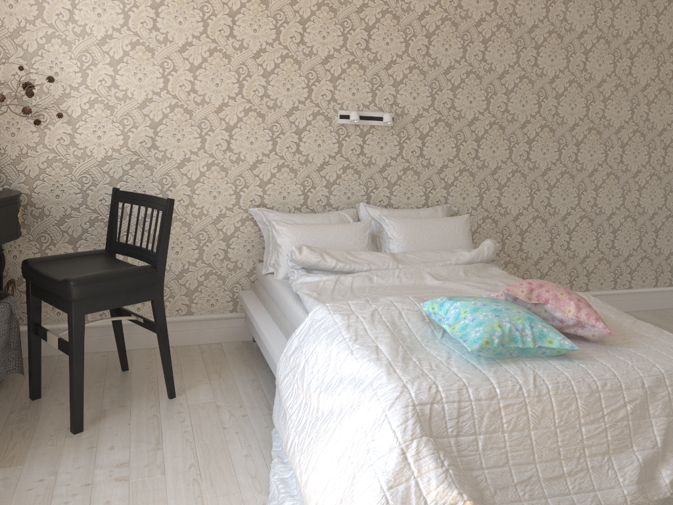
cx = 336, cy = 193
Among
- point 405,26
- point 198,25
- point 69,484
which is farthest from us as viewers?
point 405,26

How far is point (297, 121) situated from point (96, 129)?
3.29ft

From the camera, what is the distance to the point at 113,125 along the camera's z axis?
2.82 meters

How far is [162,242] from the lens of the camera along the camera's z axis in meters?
2.32

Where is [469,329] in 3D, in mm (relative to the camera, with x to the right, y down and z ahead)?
(401, 406, 1746)

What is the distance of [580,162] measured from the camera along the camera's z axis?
148 inches

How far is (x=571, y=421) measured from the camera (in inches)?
62.3

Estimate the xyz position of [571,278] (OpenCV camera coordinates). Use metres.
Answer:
(1.56, 0.56, 3.84)

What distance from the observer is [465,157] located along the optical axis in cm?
347

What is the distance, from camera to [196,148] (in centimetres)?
296

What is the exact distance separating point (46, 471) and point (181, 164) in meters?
1.49

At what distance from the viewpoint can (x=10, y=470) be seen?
6.26ft

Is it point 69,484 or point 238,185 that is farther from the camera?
point 238,185

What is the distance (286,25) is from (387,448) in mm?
2249

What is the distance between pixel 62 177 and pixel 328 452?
1.92m

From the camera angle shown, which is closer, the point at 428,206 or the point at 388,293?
the point at 388,293

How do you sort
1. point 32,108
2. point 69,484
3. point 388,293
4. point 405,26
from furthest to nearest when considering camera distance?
1. point 405,26
2. point 32,108
3. point 388,293
4. point 69,484

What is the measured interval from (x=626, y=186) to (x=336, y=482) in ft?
10.4

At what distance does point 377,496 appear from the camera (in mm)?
1312

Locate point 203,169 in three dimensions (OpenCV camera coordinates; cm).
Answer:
(-68, -12, 298)

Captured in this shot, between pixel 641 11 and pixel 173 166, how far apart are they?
10.2 ft

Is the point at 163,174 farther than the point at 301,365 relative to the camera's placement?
Yes

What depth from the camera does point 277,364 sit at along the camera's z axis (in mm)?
2080
